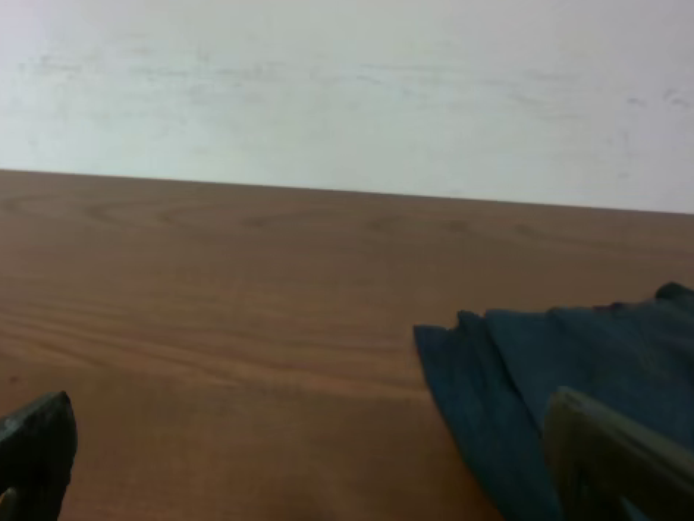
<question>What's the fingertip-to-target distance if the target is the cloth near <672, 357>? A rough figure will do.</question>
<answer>Measured from the fingertips, the cloth near <672, 357> is 14 inches away.</answer>
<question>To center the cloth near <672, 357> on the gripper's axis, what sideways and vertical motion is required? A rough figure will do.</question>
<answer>In the gripper's own frame, pointing the fingers straight at the cloth near <672, 357> calls for a shift of 10 inches right and 5 inches down.</answer>
